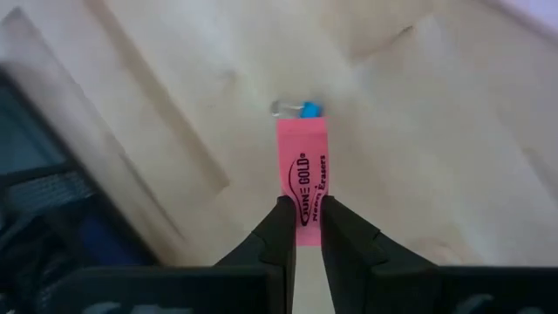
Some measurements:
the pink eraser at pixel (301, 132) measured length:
2.0 in
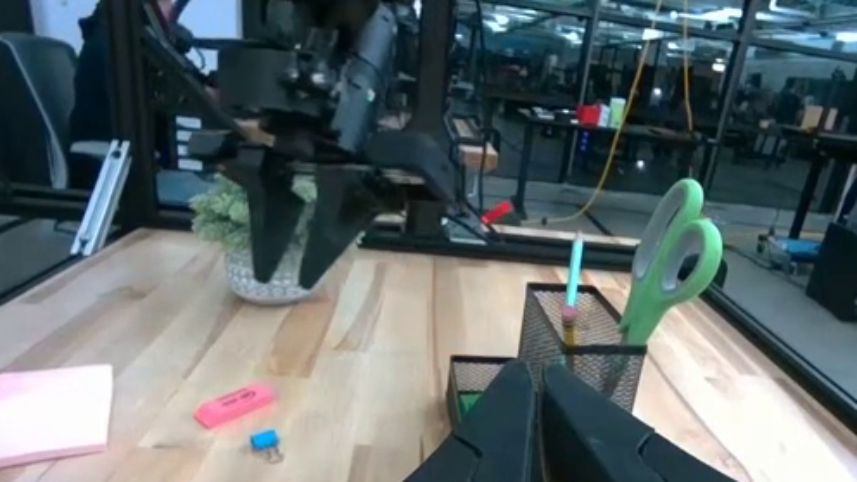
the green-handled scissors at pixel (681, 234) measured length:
3.5 in
